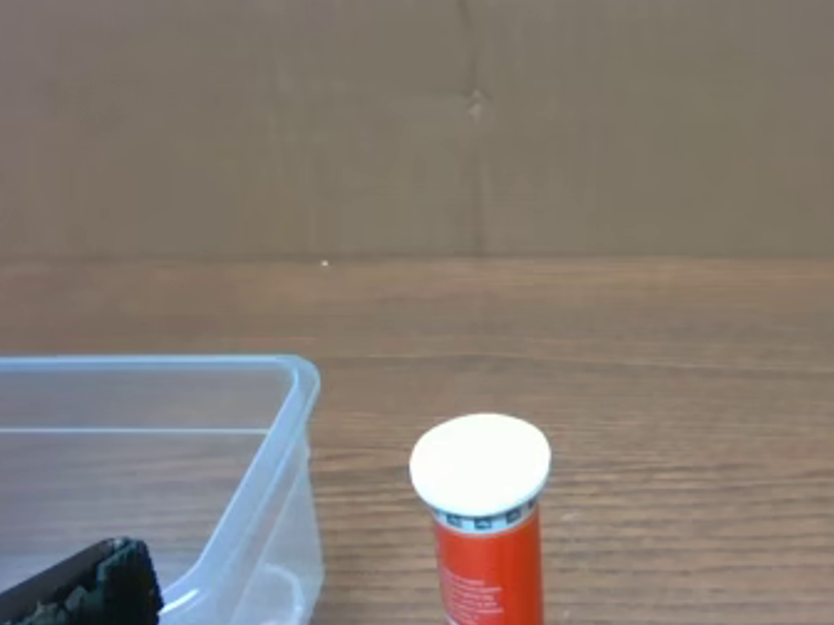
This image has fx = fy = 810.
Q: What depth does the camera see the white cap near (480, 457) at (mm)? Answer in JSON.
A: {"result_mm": 199}
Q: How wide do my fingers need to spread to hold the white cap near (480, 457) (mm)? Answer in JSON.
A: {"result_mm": 34}
